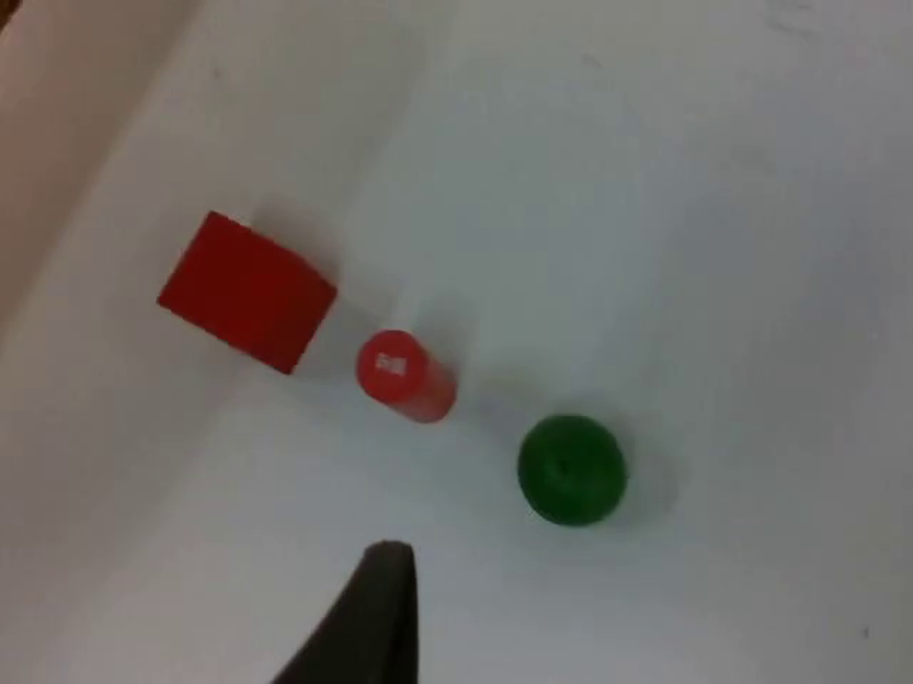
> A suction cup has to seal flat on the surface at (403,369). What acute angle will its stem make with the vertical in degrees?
~10 degrees
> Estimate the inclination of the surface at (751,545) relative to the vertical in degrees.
~90 degrees
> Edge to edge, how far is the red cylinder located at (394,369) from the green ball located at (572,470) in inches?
~1.5 inches
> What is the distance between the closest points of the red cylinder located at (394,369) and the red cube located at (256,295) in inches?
~2.0 inches
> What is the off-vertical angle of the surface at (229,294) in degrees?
~82 degrees
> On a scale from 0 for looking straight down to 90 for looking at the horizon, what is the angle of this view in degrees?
~18 degrees
